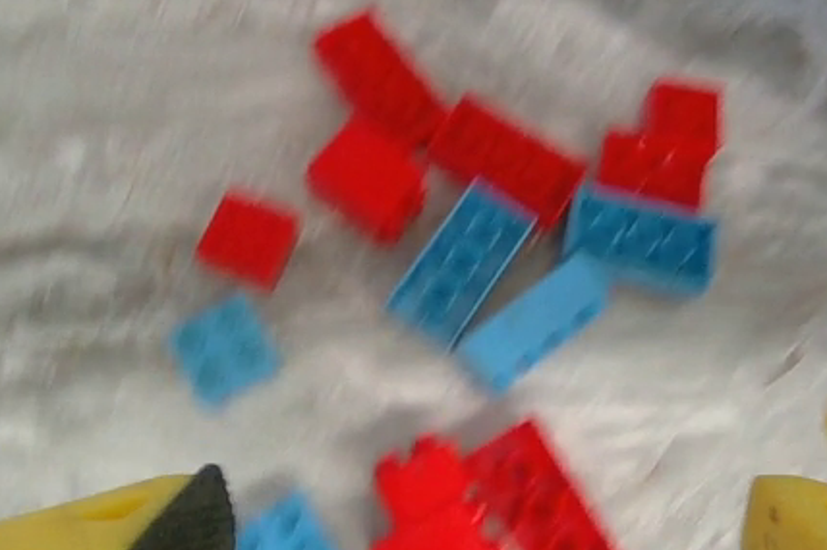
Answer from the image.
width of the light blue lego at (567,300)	2.5 cm
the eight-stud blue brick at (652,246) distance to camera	32.4 cm
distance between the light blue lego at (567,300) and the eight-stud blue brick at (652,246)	5.1 cm
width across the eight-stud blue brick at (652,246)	3.5 cm
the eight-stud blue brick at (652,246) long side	6.6 cm
